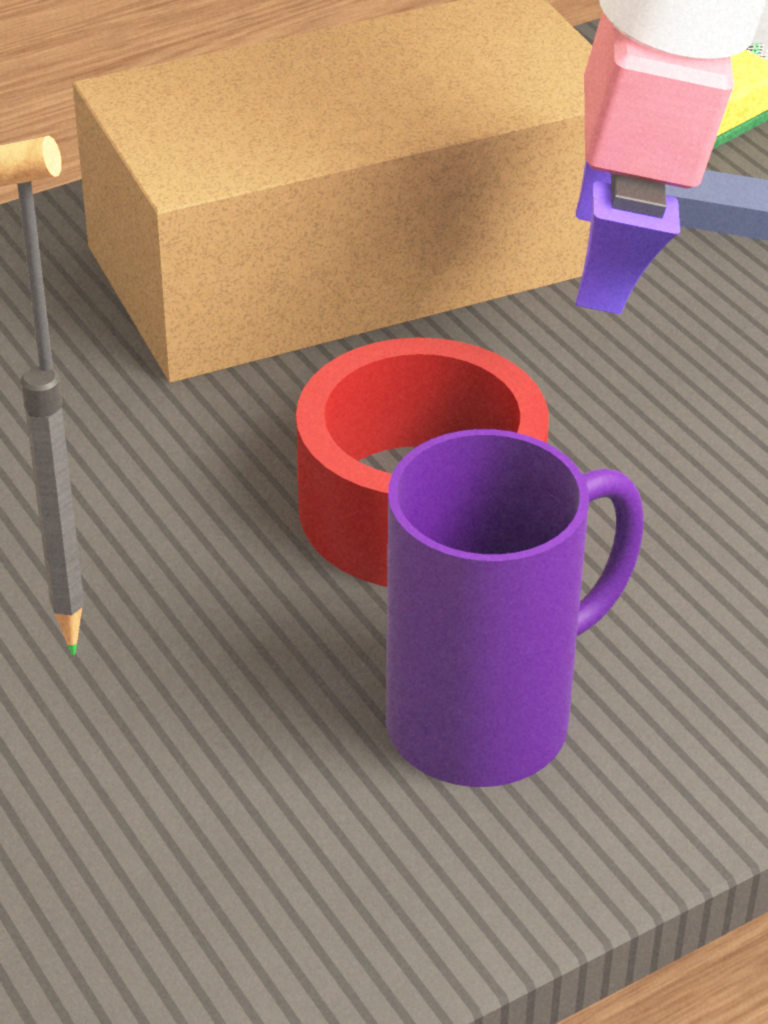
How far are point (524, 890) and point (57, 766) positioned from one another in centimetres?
17.1

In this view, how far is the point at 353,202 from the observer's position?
925 millimetres

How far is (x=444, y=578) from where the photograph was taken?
2.341 feet

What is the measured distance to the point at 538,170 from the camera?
956mm

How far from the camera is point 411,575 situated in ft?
2.376

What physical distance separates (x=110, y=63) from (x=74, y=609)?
6.787 ft

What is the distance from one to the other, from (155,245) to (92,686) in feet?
0.647

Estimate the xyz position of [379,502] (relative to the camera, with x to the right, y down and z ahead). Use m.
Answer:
(-0.002, -0.004, 0.824)

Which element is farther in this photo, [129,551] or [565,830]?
[129,551]

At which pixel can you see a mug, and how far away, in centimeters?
(492, 611), 71.9 centimeters

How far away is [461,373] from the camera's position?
88.5 centimetres

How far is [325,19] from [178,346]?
1.850m

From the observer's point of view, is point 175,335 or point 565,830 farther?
point 175,335

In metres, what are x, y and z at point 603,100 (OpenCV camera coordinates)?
(0.079, -0.148, 0.792)

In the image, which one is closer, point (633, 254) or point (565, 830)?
point (565, 830)

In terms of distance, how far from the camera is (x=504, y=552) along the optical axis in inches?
30.91

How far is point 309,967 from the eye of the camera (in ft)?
2.351

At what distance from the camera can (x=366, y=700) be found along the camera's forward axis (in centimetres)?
80.6
